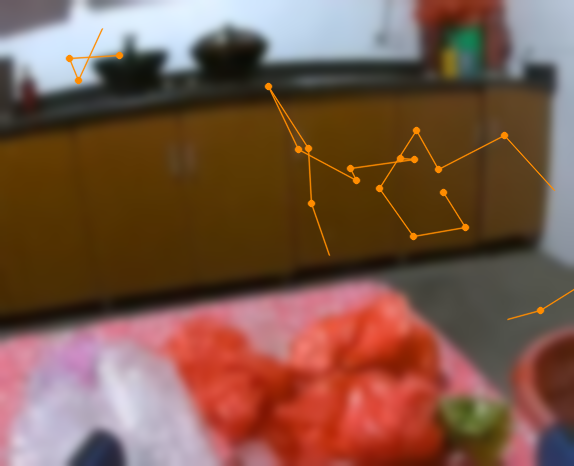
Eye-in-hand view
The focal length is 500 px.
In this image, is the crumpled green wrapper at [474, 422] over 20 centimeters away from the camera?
yes

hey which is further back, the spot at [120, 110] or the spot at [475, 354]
the spot at [120, 110]

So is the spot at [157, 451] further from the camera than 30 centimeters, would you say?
no

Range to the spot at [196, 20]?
208 centimeters

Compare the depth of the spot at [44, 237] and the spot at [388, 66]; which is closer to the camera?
the spot at [44, 237]

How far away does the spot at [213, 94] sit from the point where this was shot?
166 centimeters

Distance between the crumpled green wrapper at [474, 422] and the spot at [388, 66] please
222 centimeters

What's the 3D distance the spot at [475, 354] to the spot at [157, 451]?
130 centimeters

